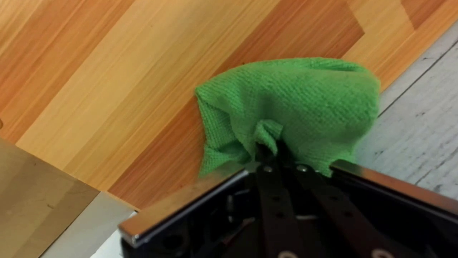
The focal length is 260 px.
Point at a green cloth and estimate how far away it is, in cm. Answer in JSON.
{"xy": [315, 100], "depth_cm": 12.5}
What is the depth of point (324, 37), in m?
0.17
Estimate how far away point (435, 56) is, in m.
0.18
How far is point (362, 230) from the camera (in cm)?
7.8
